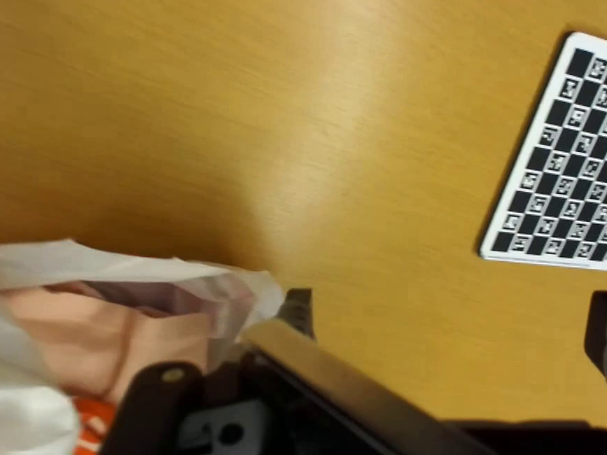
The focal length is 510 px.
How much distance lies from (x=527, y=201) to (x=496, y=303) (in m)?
0.113

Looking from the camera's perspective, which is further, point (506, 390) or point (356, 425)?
point (506, 390)

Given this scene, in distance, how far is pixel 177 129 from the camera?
35.3 cm

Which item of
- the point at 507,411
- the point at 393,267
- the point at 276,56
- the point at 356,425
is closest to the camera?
the point at 356,425

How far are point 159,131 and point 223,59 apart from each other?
6.3 cm

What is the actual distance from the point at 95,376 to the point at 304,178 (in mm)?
195

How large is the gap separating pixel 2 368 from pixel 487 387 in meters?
0.473

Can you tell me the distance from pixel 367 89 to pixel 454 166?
0.101 m

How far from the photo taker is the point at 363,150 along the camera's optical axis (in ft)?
1.267

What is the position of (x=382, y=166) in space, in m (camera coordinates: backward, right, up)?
(-0.395, 0.062, 0.048)

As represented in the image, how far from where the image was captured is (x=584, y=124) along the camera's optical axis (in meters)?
0.408

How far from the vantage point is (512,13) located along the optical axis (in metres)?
0.359

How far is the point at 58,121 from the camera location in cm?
33.7

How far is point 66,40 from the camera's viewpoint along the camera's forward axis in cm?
31.7

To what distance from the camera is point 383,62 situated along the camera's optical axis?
35.8cm

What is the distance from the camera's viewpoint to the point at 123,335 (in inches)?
14.17

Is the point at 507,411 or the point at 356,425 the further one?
the point at 507,411

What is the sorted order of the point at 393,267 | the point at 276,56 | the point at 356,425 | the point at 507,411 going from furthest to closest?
the point at 507,411, the point at 393,267, the point at 276,56, the point at 356,425

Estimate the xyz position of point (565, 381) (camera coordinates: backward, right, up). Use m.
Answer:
(-0.569, 0.305, -0.180)

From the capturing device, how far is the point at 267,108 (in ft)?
1.173

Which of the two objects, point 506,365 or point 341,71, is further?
point 506,365

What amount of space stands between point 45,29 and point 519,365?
517mm

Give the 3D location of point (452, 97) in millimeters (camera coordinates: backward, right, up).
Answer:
(-380, 113, 98)
